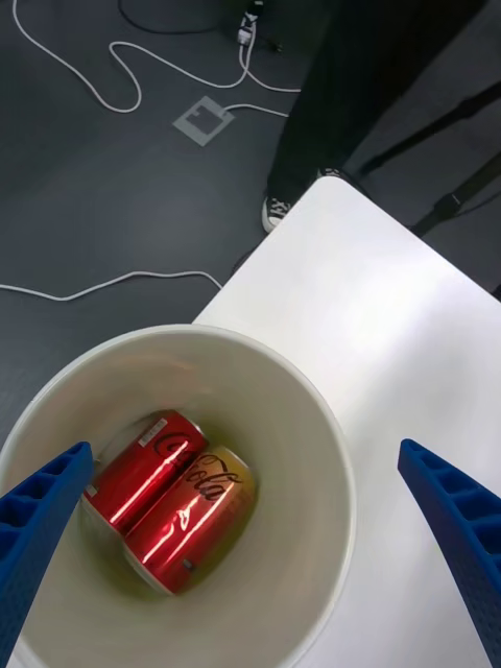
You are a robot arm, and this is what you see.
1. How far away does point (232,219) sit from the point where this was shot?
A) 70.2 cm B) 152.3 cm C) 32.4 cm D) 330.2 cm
B) 152.3 cm
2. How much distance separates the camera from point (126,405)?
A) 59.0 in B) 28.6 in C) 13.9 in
C) 13.9 in
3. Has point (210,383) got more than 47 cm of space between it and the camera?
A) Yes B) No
B) No
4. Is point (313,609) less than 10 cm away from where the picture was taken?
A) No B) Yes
A) No
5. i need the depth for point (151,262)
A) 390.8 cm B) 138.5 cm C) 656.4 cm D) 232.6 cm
B) 138.5 cm
